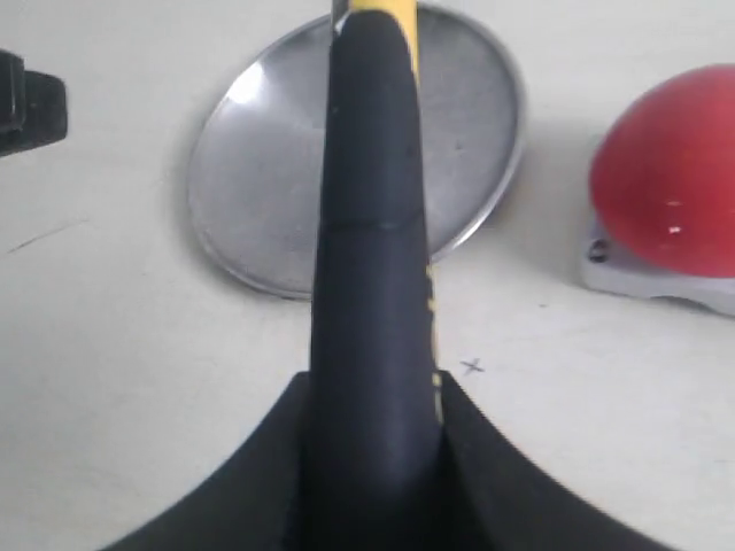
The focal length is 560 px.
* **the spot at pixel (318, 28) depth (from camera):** 39.3 centimeters
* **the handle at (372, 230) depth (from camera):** 8.7 centimeters
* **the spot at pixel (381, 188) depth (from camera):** 9.1 centimeters
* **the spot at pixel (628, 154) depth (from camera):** 22.4 centimeters
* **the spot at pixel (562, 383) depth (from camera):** 25.4 centimeters
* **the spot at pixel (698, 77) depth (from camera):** 22.2 centimeters
